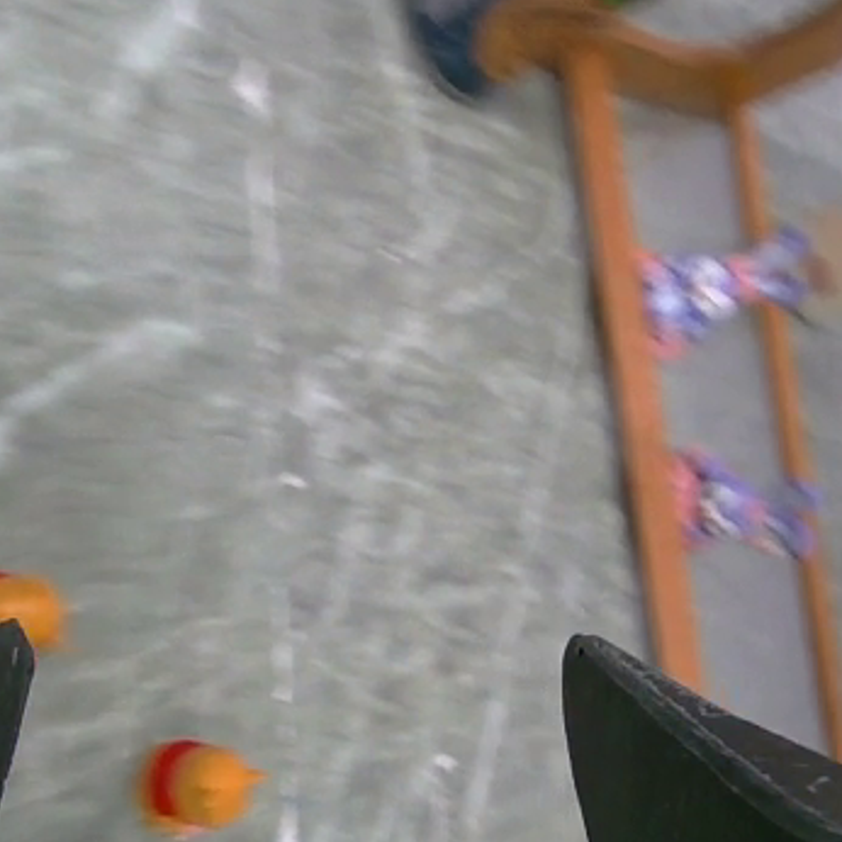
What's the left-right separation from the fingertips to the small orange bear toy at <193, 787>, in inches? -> left by 1.4
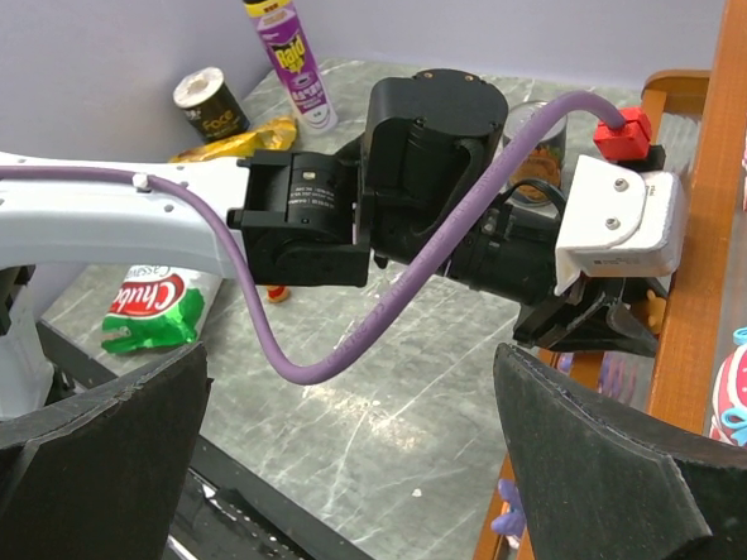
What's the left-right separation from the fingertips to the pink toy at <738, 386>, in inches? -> right by 4.9
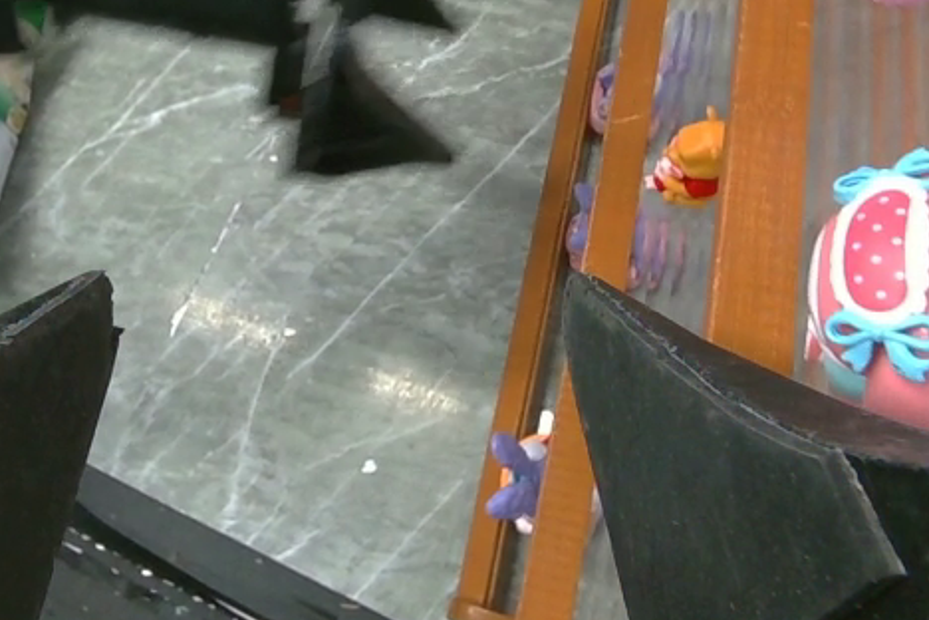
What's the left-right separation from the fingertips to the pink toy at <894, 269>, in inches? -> right by 4.1
